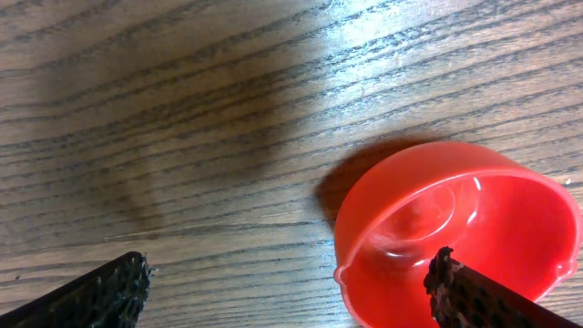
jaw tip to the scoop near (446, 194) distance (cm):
5.9
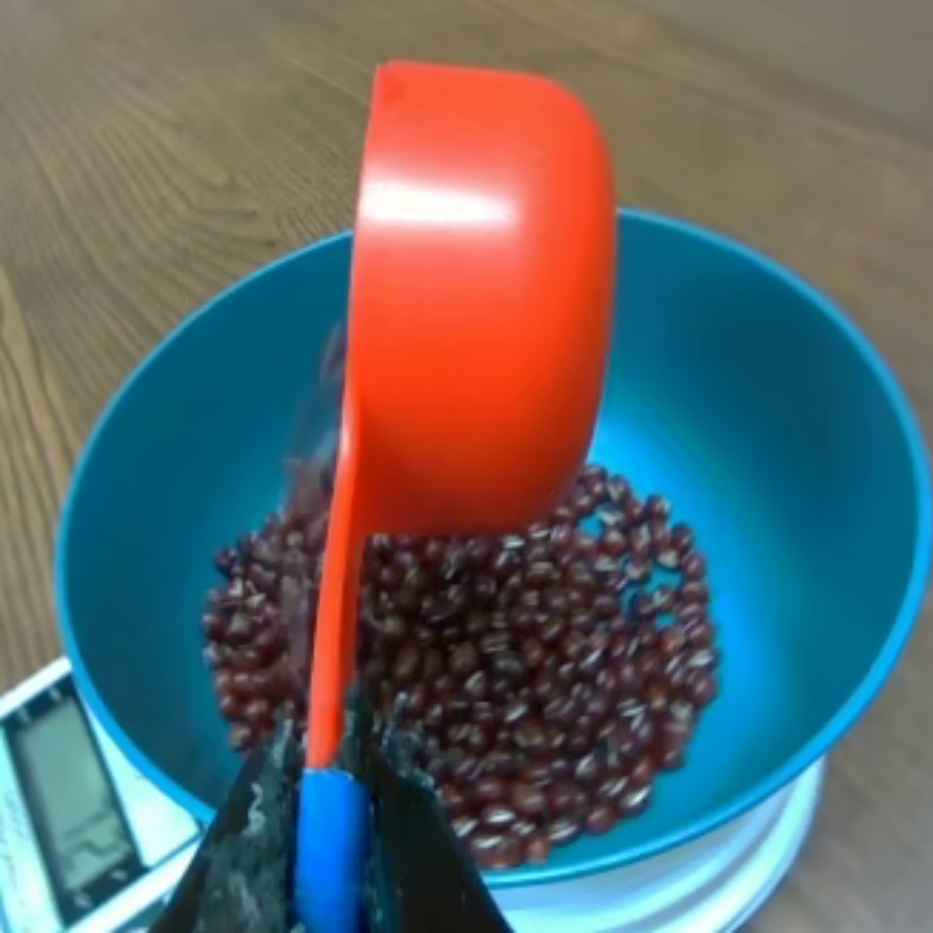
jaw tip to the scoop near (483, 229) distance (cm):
6.0
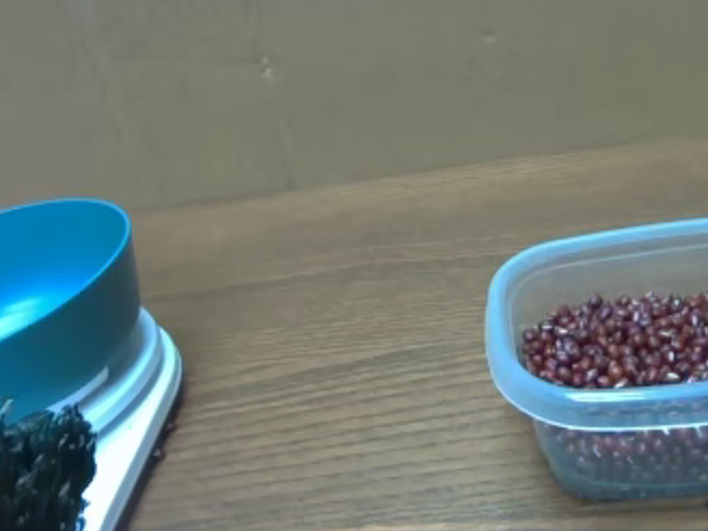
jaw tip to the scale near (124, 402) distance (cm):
30.9
